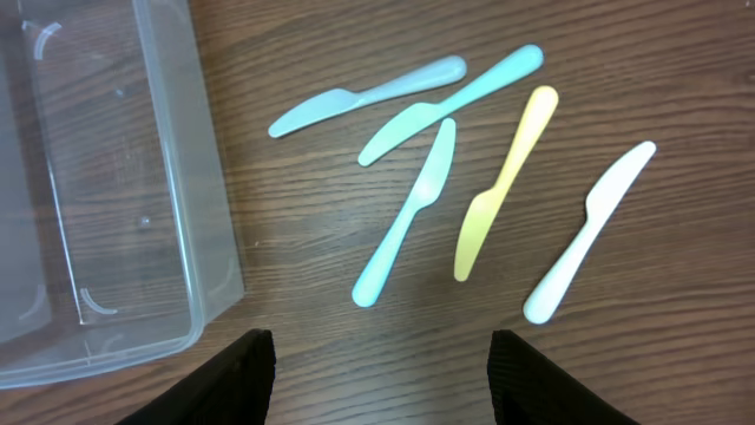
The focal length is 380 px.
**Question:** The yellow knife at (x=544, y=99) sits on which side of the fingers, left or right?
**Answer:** right

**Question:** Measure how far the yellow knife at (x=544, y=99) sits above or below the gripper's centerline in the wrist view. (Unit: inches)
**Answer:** up by 1.0 inches

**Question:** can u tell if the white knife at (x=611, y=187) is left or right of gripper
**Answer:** right

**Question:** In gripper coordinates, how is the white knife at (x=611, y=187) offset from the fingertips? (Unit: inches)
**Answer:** right by 7.5 inches / down by 1.5 inches / forward by 8.5 inches

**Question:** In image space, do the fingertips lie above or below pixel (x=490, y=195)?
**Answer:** below

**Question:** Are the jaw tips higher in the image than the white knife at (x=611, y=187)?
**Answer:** no

